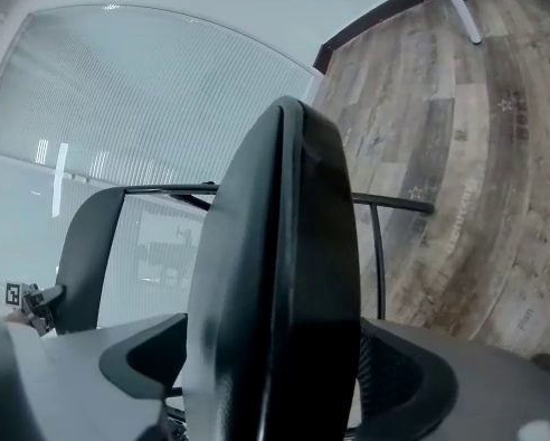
The camera is separated from pixel <150, 166> by seventy-six centimetres.
The camera is separated from pixel <397, 169> by forty-three centimetres.
The camera is separated from pixel <215, 123> by eighty-four centimetres.
The camera is separated from pixel <367, 134> by fifty-six centimetres.
